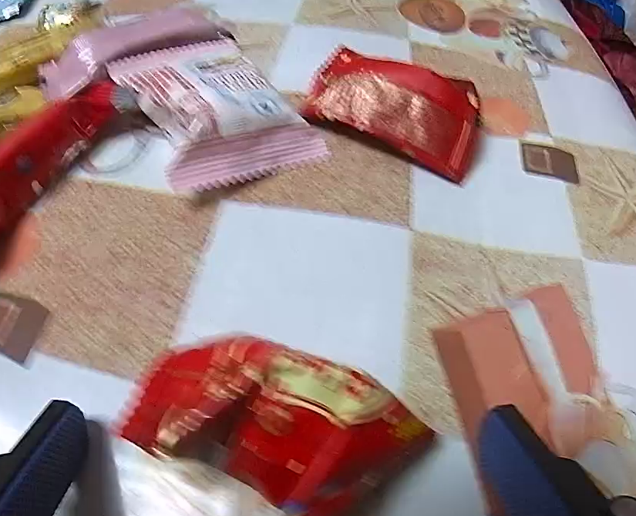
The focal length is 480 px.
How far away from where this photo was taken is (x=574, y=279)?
0.143 m

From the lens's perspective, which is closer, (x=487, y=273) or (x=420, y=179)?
(x=487, y=273)

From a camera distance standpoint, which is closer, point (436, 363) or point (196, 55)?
point (436, 363)

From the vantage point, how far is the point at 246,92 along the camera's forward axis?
0.516 ft

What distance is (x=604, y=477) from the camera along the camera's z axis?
104 millimetres

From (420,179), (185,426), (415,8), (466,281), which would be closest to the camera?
(185,426)

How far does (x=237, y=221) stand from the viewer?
148mm

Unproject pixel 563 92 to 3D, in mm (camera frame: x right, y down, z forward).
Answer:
(124, -83, 207)

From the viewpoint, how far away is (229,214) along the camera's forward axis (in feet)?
0.490

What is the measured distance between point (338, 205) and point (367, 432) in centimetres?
8.3

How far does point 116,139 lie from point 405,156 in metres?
0.109

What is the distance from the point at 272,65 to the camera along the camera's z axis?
20.2 cm

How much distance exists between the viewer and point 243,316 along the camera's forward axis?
129 millimetres

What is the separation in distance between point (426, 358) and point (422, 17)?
20.6 cm

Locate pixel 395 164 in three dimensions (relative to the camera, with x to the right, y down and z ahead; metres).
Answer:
(0.028, -0.034, 0.168)

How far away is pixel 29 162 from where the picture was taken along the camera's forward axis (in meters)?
0.140

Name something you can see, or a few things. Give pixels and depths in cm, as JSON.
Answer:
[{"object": "crumpled red bag", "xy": [278, 439], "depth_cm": 9.0}, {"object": "pink-white pack", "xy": [216, 112], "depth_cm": 14.6}]
